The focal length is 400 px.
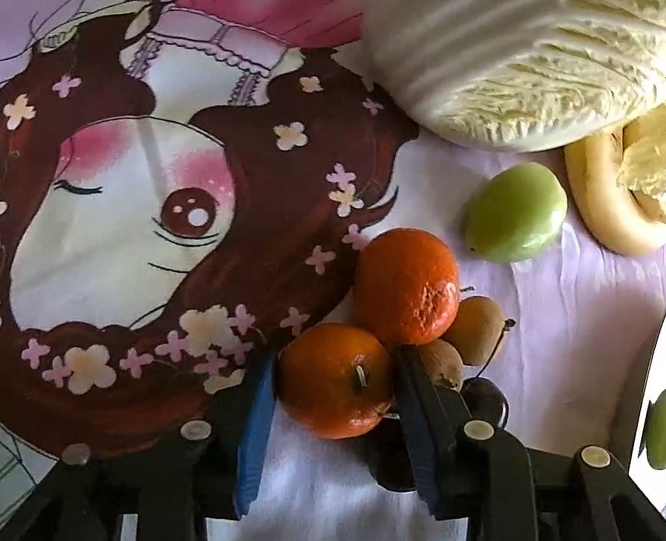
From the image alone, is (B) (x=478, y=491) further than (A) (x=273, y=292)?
No

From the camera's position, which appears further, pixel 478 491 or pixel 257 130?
pixel 257 130

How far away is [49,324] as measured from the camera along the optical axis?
0.106 meters

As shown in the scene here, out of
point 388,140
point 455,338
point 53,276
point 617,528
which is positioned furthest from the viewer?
point 388,140

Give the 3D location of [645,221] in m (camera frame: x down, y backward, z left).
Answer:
(-0.028, -0.193, -0.196)

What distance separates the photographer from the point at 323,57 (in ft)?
0.547

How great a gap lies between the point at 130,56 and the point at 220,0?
58mm

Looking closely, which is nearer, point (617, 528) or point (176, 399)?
point (617, 528)

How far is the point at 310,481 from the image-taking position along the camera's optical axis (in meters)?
0.123

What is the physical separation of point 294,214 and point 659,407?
0.248m

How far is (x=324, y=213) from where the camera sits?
0.147m

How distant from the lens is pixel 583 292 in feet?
0.612

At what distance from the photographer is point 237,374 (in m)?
0.124

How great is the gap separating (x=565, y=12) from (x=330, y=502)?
0.174m

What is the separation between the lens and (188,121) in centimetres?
13.6

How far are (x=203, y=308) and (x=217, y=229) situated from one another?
0.028 meters

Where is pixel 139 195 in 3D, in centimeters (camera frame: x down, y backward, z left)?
(-2.6, -12.5, 6.7)

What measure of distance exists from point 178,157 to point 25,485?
129 mm

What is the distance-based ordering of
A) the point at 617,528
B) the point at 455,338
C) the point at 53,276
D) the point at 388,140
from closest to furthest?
the point at 617,528 → the point at 53,276 → the point at 455,338 → the point at 388,140

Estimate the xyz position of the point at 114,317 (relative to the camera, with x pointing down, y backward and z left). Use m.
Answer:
(0.016, -0.115, 0.070)

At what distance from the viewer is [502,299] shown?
16.6 centimetres

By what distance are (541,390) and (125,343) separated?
17.3 centimetres

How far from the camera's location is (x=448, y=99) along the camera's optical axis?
13.6cm
